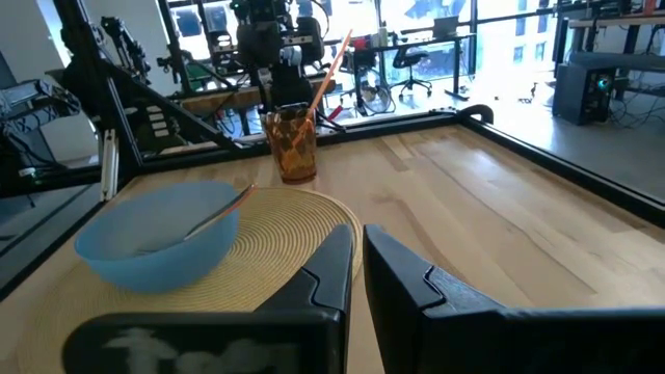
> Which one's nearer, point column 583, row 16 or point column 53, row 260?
point column 53, row 260
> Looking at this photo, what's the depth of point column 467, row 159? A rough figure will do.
0.6 m
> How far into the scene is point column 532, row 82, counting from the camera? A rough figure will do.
4.1 m
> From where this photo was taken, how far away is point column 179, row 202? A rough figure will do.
0.4 m
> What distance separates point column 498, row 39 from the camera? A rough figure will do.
4.3 m
